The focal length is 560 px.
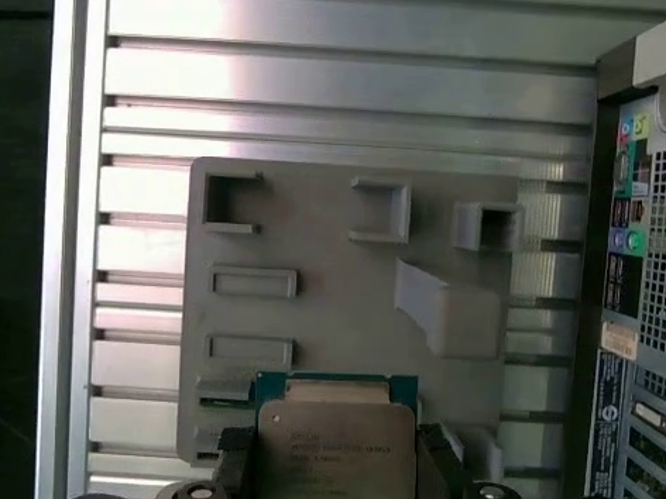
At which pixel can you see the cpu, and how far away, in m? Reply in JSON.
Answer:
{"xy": [330, 479], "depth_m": 0.152}

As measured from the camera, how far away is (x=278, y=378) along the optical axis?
0.163 m

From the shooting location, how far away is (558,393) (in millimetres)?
399

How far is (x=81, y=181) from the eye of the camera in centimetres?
37.0

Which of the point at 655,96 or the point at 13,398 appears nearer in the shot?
the point at 655,96

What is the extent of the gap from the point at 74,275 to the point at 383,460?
0.298m

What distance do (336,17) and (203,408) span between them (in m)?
0.277

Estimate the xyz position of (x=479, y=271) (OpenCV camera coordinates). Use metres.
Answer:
(0.097, 0.014, 0.383)

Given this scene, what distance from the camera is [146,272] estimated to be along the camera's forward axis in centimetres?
37.8

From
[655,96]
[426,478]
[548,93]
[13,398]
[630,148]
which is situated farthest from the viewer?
[13,398]

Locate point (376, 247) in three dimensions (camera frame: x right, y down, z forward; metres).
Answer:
(0.028, -0.002, 0.377)

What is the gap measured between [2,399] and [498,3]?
4.241ft

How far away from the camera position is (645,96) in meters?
0.340

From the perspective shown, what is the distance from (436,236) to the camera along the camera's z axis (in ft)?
1.243

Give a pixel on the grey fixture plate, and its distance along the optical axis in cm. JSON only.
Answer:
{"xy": [332, 295], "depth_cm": 37.7}

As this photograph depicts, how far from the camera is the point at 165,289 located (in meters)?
0.379

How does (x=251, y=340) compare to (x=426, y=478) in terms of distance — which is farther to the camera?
(x=251, y=340)

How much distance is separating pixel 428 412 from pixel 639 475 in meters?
0.133

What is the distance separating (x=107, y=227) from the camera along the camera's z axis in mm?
373
